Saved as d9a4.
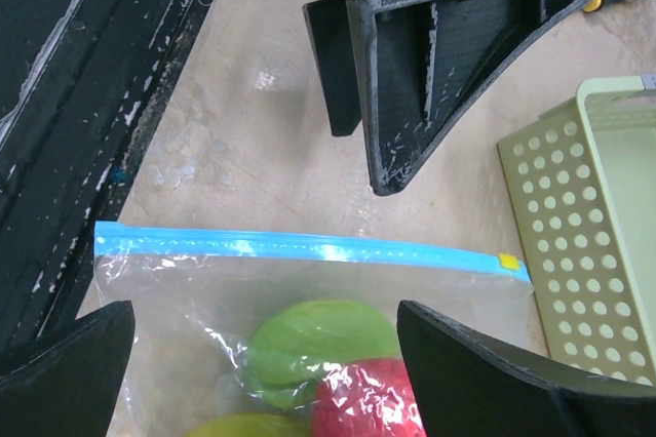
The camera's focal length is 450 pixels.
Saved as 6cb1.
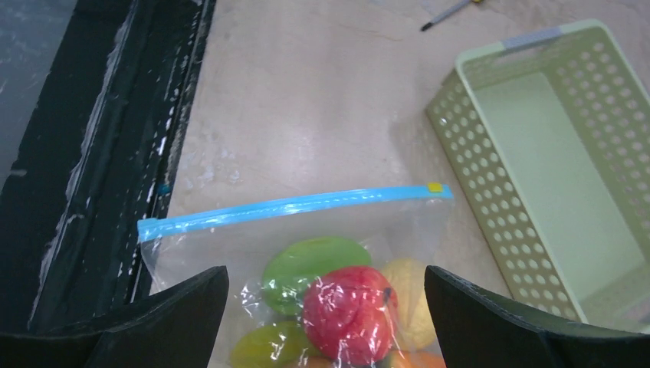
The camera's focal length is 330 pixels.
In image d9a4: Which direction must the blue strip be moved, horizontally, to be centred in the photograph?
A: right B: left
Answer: A
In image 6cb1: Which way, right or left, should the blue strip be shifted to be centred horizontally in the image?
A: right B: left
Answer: A
